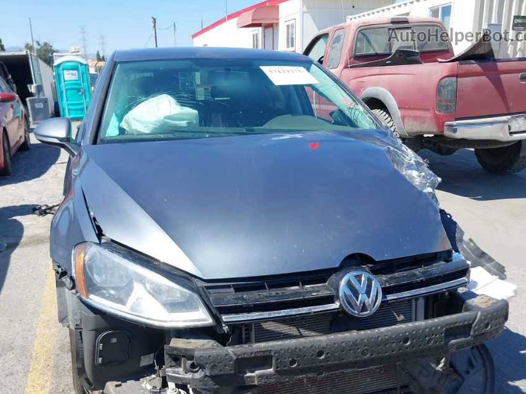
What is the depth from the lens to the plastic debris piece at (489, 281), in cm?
407.8
